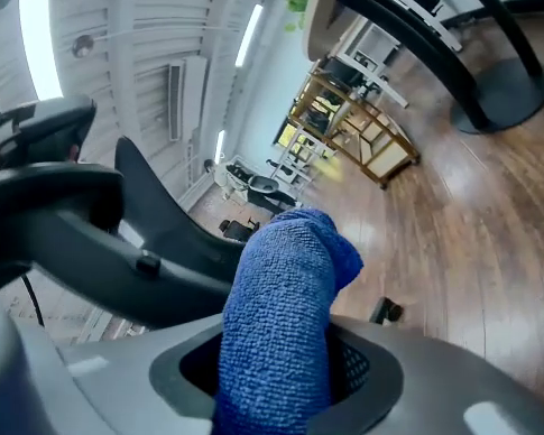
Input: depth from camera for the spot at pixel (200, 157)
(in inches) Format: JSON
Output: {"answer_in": 176.7}
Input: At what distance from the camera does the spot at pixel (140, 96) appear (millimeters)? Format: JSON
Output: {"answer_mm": 1903}
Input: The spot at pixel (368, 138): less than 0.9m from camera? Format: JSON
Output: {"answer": false}
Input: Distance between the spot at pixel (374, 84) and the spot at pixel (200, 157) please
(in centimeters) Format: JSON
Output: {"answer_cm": 439.7}
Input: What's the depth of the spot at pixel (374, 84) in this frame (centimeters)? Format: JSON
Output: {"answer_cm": 220.1}
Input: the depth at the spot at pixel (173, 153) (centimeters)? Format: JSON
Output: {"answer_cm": 355.7}
